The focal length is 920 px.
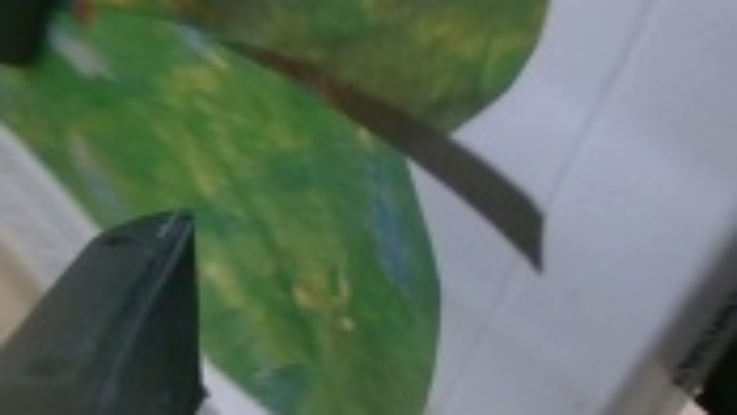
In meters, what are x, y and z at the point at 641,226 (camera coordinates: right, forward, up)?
(0.028, 0.094, -0.002)

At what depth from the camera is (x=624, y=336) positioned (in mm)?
98

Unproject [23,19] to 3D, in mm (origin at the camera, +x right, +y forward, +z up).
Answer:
(-55, 146, 30)

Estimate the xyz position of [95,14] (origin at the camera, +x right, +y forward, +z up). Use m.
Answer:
(-0.042, 0.144, 0.030)

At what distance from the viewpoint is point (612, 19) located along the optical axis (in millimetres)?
90

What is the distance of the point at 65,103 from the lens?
157 millimetres

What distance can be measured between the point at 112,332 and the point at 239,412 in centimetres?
8.0

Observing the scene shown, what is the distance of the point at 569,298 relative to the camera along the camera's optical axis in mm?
102

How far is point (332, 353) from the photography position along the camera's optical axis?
0.132 meters

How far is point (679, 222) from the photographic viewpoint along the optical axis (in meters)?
0.091

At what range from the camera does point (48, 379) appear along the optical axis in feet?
0.224

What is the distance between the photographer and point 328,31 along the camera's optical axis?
0.383 feet

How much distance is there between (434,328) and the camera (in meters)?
0.116

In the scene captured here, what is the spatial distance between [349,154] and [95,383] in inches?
2.31

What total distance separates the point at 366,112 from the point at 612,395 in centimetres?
4.5
